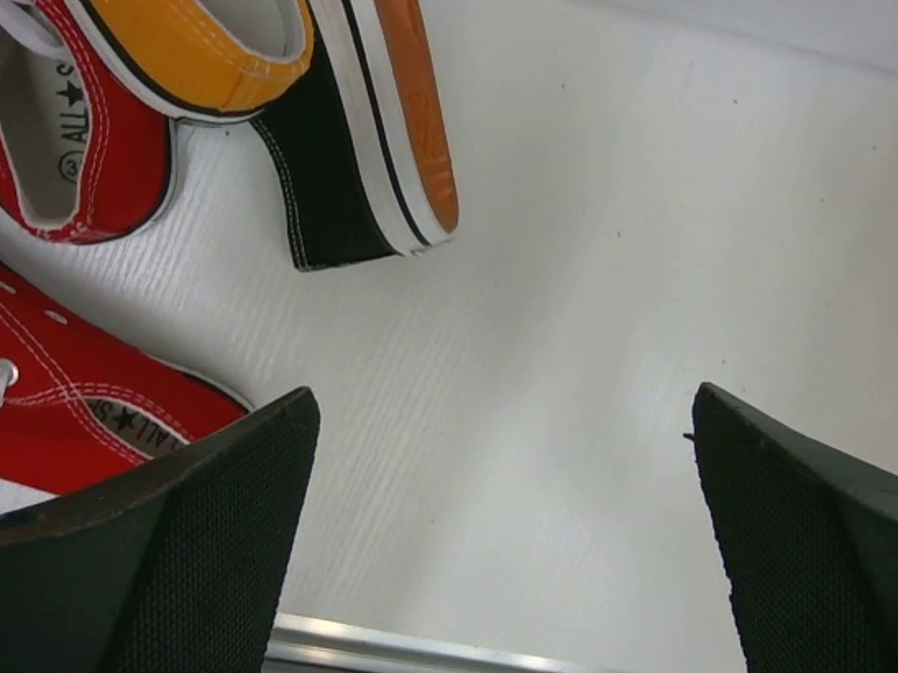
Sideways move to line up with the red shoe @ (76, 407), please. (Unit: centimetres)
16.3cm to the left.
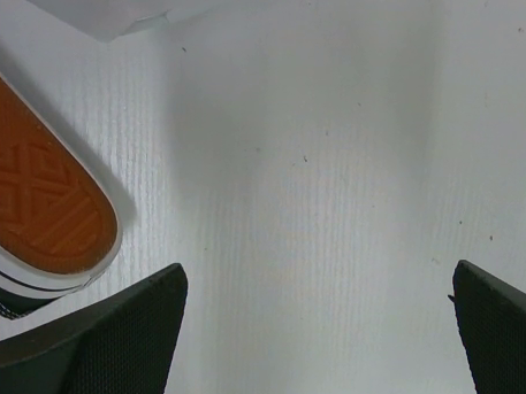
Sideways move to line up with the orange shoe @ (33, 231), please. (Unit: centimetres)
11.9cm to the left.
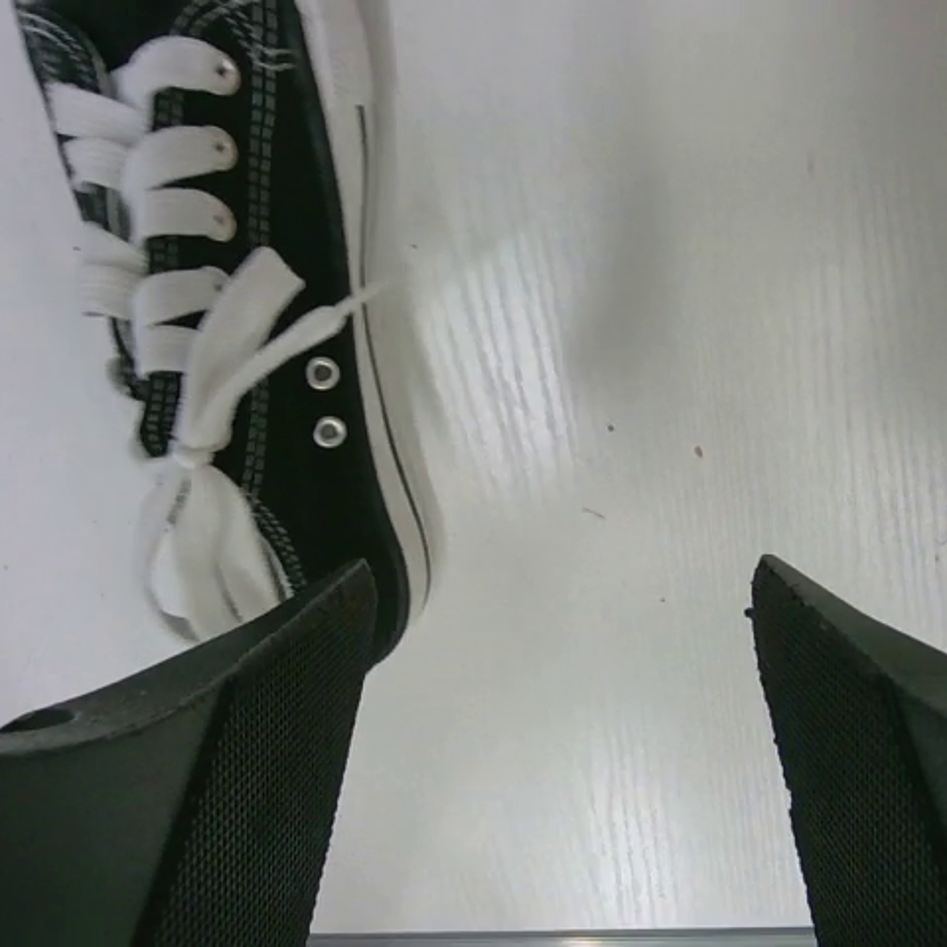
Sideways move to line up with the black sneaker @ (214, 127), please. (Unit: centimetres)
8.0cm to the left.
